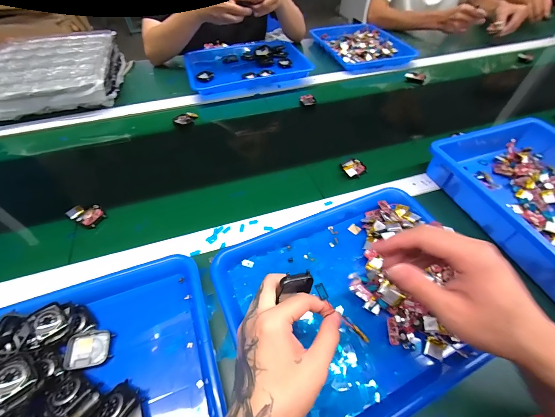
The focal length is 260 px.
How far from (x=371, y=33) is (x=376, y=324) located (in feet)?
3.112

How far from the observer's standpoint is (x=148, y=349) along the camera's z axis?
30.9 centimetres

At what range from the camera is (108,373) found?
29.0 cm

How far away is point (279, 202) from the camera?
0.739m

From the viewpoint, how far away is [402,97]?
1.119 meters

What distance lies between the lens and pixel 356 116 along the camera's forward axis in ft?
4.258

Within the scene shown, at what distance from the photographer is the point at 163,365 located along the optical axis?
29.9cm

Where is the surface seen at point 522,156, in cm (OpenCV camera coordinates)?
(45.2, -9.6, 47.8)

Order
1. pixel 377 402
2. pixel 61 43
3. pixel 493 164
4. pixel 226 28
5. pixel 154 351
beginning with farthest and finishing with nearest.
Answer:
pixel 226 28 → pixel 61 43 → pixel 493 164 → pixel 154 351 → pixel 377 402

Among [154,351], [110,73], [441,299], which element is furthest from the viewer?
[110,73]

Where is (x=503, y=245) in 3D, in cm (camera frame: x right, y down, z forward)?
(33.2, 5.4, 38.0)

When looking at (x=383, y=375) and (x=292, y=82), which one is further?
(x=292, y=82)

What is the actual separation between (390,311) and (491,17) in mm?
1143

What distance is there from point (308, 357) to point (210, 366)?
0.408 ft

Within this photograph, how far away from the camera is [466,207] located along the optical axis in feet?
1.387

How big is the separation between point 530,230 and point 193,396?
45.6 cm

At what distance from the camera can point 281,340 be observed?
0.675 feet

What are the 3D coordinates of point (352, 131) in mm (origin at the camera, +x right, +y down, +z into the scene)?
(390, -399, 1348)

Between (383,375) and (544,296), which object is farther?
(544,296)

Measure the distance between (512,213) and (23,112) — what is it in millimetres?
943

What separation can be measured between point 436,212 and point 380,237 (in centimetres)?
17.9

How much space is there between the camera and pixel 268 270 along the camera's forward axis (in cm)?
36.5

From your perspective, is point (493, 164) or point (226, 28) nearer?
point (493, 164)
